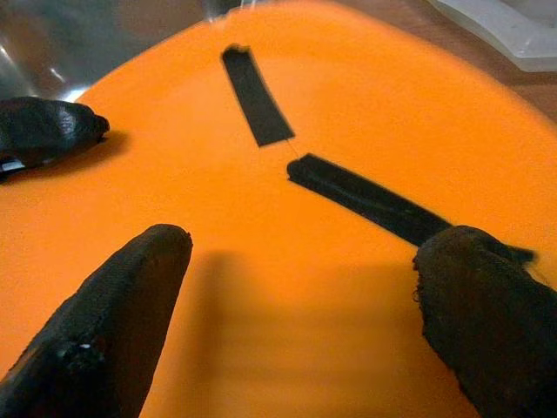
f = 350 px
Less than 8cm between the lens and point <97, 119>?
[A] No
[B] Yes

[A] No

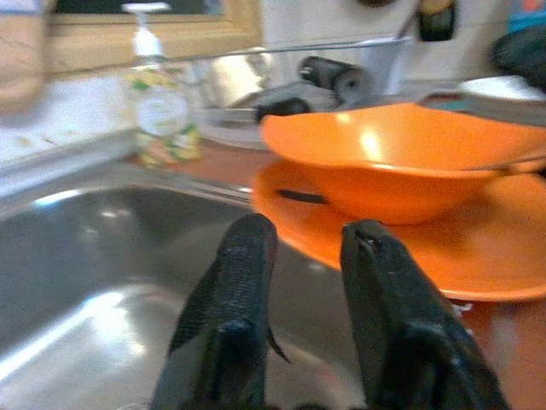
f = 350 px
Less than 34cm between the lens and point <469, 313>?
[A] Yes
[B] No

[A] Yes

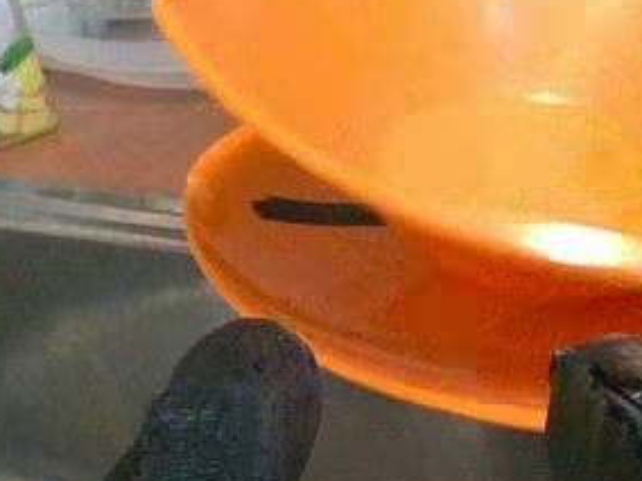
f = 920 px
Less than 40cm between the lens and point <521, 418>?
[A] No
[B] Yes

[B] Yes

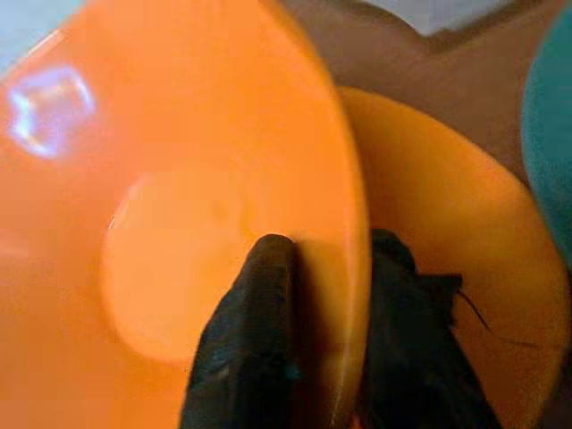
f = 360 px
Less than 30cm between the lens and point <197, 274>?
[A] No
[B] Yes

[B] Yes

